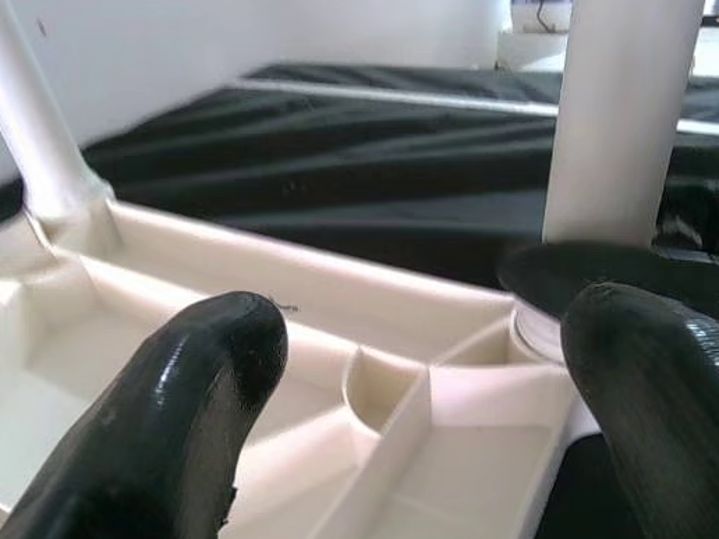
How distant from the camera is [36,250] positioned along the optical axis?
0.363 metres

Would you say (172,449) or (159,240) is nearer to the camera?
(172,449)

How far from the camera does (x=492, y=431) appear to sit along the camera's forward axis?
0.730 feet

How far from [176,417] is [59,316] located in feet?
0.993

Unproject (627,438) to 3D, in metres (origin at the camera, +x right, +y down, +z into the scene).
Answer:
(0.038, 0.024, 0.079)

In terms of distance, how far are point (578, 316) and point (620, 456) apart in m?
0.022

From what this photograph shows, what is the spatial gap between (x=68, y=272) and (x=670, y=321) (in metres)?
0.327

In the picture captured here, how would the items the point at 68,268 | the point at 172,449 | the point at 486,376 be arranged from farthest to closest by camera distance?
1. the point at 68,268
2. the point at 486,376
3. the point at 172,449

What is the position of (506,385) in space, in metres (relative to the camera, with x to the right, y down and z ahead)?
(0.056, 0.044, 0.217)

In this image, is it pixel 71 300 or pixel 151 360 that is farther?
pixel 71 300

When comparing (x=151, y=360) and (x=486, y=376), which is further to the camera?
(x=486, y=376)

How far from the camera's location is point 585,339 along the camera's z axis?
0.088 meters

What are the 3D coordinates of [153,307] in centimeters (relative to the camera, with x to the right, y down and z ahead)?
(-11.1, 2.1, 31.5)

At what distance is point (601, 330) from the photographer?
0.274 ft

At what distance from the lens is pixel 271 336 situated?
93mm

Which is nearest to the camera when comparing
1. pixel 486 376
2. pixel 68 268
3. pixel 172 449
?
pixel 172 449

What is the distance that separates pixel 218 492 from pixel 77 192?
0.327m

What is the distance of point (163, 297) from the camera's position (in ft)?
1.010

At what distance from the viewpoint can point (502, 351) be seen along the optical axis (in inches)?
9.52

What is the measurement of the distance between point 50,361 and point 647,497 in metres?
0.303

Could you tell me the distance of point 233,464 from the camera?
3.08 inches

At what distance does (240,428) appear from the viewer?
0.083 metres
